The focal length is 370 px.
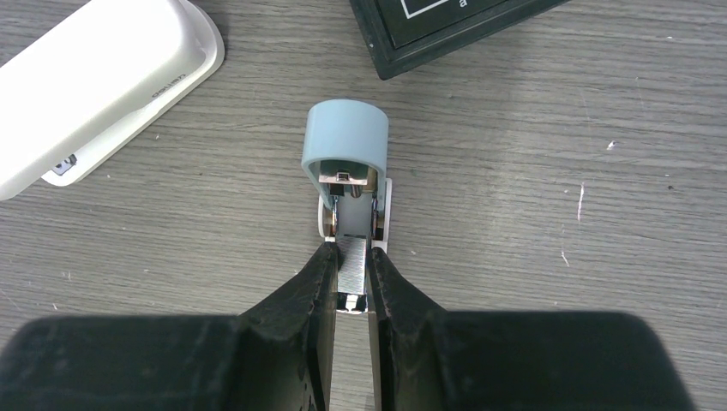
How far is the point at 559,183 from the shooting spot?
0.154 m

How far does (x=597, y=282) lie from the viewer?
0.165 m

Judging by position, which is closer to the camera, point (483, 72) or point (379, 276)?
point (379, 276)

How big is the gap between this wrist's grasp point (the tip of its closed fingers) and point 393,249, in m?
0.028

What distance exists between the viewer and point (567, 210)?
0.516 feet

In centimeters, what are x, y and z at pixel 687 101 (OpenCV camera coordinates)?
(12.6, -4.2, 14.1)

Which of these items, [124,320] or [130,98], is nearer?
[124,320]

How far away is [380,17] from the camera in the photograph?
0.404 feet

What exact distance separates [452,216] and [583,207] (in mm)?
55

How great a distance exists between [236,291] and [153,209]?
0.181 ft

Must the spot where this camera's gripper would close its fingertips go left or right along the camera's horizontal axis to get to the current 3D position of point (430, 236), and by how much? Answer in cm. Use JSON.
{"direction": "right", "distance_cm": 3.5}

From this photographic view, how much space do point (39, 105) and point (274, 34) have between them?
0.084 m

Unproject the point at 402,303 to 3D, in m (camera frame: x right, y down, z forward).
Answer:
(0.010, 0.022, 0.086)

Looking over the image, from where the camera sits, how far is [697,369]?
0.568 feet

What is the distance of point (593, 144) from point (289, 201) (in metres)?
0.130

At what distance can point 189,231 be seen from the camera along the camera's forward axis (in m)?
0.176

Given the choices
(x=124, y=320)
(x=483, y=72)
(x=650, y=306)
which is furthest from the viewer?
(x=650, y=306)

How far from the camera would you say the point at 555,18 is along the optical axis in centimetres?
13.7

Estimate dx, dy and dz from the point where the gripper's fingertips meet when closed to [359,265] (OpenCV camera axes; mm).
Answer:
(3, 5, 6)

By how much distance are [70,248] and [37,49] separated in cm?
10.8

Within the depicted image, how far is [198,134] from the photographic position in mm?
162

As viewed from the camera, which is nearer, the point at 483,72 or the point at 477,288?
the point at 483,72

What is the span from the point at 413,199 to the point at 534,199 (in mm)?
51

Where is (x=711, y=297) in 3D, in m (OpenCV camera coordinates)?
(0.156, 0.039, 0.162)

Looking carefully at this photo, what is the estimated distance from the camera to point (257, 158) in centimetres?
16.3

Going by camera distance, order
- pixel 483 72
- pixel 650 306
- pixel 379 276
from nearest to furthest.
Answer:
1. pixel 379 276
2. pixel 483 72
3. pixel 650 306

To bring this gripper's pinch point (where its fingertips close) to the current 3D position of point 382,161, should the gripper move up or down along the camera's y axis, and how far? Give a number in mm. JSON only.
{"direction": "up", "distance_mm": 30}
